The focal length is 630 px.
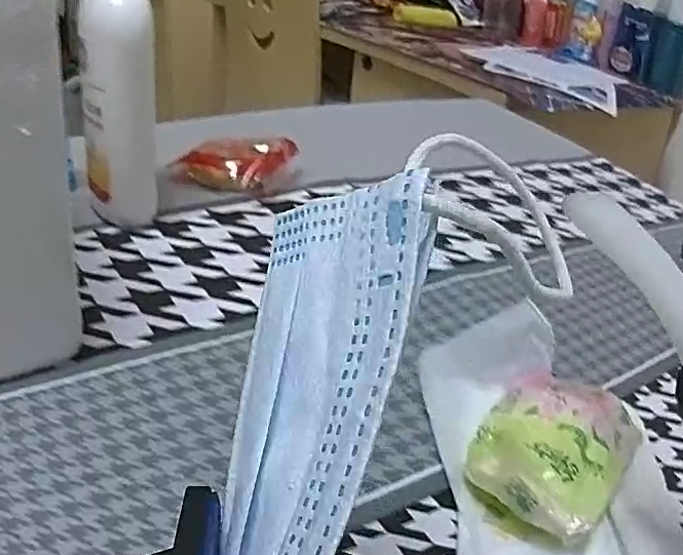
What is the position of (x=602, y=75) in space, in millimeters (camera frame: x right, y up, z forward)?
(481, 371, 1044)

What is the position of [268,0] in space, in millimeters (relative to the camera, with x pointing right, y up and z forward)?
(-126, 547, 1156)

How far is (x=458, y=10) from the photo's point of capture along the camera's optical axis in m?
1.26

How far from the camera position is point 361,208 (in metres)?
0.10

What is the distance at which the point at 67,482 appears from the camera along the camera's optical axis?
0.20 meters

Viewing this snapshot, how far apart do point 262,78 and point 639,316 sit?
3.472 ft

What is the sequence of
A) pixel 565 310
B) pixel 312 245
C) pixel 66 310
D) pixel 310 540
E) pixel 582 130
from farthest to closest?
pixel 582 130, pixel 565 310, pixel 66 310, pixel 312 245, pixel 310 540

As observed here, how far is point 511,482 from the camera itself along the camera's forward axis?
204 mm

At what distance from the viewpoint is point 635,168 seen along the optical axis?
1.10 meters

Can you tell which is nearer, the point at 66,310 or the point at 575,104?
the point at 66,310

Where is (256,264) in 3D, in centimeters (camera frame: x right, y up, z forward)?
(-4.6, 0.7, 34.1)

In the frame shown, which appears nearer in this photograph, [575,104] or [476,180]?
[476,180]

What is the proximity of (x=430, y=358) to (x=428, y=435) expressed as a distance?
0.121 feet

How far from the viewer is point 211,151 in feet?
1.37

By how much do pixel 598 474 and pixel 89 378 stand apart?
0.21 meters

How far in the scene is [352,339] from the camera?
0.294 feet

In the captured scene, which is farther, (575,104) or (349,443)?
(575,104)

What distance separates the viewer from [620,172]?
0.58 metres

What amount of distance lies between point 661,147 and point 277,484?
1273 millimetres

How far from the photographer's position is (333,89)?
119.8 centimetres

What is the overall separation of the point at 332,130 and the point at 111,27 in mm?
268

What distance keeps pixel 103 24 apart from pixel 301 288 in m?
0.26

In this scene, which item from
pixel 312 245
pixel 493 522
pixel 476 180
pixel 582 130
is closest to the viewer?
pixel 312 245
